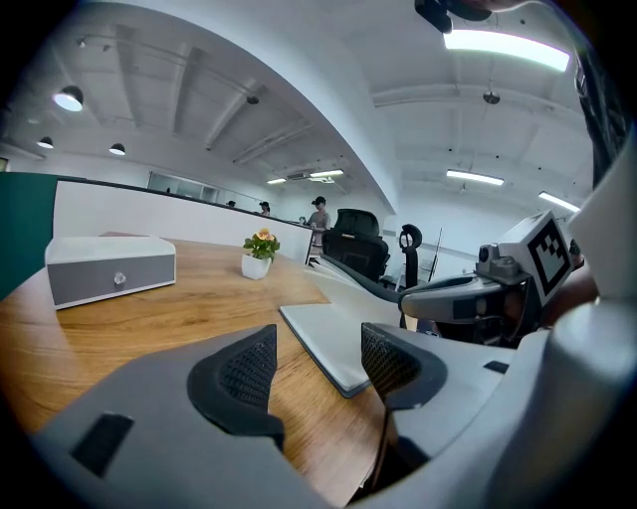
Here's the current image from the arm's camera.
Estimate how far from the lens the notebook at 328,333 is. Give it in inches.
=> About 9.5 in from the camera.
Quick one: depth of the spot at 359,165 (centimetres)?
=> I'd estimate 210.0 cm.
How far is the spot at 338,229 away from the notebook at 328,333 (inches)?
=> Roughly 36.9 in.
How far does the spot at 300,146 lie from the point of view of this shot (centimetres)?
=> Somewhere near 374.3 cm.
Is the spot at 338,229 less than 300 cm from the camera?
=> Yes
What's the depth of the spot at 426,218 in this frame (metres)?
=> 3.618 m from the camera.
